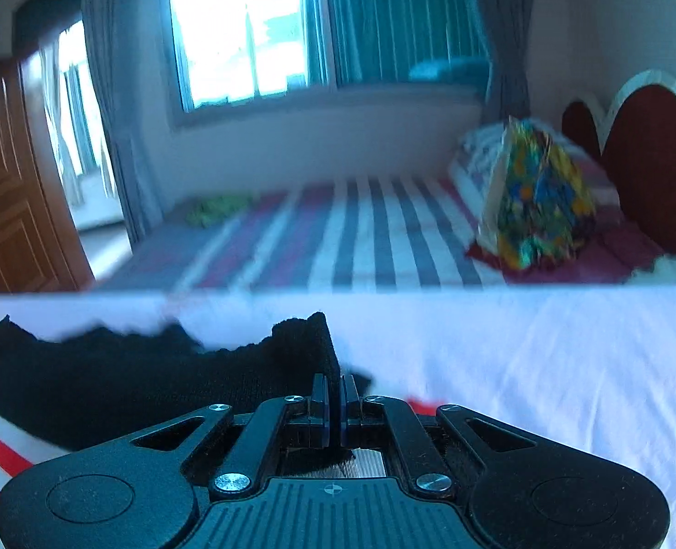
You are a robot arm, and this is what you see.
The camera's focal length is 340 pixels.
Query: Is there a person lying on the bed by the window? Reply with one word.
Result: No
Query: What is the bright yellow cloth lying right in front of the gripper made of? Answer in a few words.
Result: The cloth is black, not yellow; its material is unclear.
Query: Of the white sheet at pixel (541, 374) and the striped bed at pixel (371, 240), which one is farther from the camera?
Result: The striped bed.
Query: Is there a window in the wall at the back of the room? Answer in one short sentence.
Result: Yes, there is a window in the back wall.
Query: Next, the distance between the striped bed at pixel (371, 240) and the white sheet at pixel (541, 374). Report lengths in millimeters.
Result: 820 millimetres.
